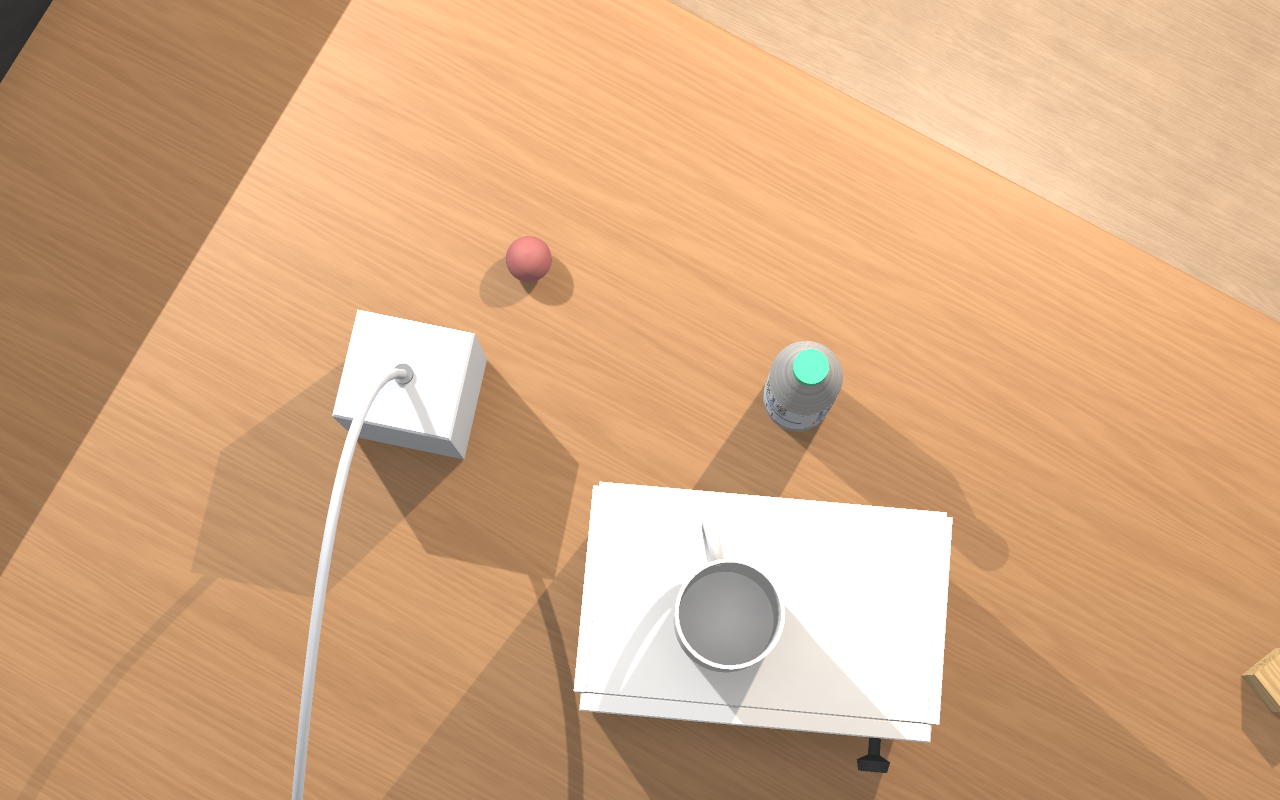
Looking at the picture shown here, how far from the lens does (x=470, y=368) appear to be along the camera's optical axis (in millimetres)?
1689

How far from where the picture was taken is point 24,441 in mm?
1784

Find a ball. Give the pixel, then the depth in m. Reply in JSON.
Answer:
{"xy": [528, 259], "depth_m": 1.765}

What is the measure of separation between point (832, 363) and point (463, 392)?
32.1 centimetres

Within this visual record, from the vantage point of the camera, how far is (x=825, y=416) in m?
1.76

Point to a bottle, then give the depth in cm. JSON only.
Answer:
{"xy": [802, 385], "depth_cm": 164.2}

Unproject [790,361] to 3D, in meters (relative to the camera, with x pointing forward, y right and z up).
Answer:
(1.652, 0.129, 0.033)

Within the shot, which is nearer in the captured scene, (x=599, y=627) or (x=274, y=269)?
(x=599, y=627)

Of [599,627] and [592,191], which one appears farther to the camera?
[592,191]

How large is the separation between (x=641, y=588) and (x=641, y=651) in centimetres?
4.9

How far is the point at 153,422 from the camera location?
178.6cm

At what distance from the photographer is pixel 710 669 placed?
148.0 cm

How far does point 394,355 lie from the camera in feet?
5.47

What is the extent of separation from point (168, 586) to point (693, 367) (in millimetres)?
522

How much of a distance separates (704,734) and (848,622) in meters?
0.29

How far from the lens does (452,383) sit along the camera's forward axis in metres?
1.66

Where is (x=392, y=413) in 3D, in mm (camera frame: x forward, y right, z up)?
(1659, -213, -12)

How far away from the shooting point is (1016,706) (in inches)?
68.38

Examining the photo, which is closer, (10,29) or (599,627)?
(599,627)
